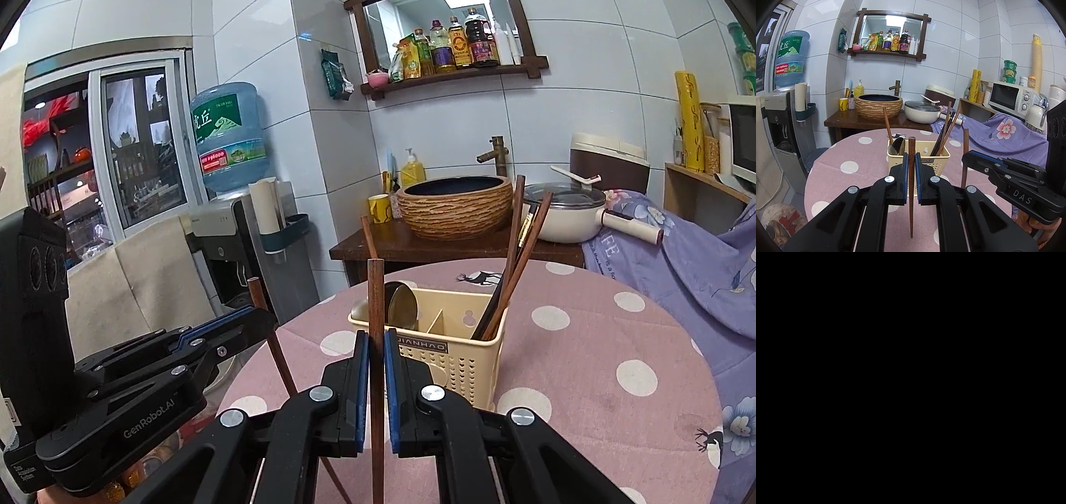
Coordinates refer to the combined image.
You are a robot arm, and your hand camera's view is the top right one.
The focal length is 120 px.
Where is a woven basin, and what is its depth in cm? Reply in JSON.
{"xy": [879, 105], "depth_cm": 75.8}
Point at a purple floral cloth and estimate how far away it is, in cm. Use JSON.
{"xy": [1006, 133], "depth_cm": 63.9}
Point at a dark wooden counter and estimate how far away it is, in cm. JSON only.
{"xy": [846, 120], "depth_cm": 76.1}
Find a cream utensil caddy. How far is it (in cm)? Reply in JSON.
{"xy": [941, 161], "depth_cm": 25.8}
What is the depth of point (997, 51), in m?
0.835
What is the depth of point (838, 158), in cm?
39.5
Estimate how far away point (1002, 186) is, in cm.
7.0
